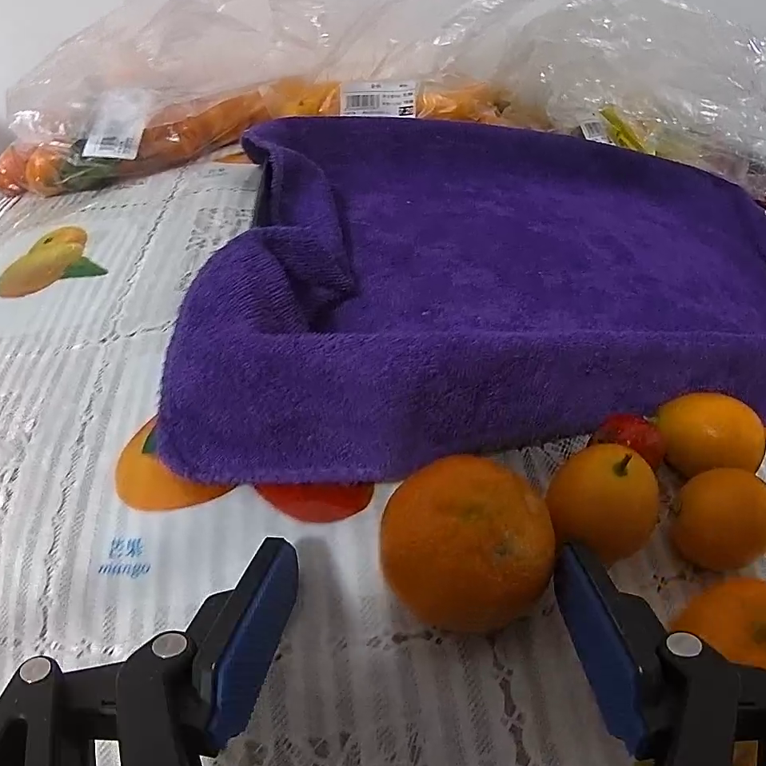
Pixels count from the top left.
Which statement about distance from the camera is false: the larger orange at (712, 431) is nearer or the large orange at (467, 536) is nearer? Format: JSON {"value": "the larger orange is nearer"}
Suppose each object is pasted where the other one was. Is the larger orange at (712, 431) now to the left or right of the large orange at (467, 536)? Format: JSON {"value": "left"}
If some code reports x(the large orange at (467, 536)) < x(the larger orange at (712, 431)) for this photo, which way across the image, left or right, does its x-axis run? Format: JSON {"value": "right"}
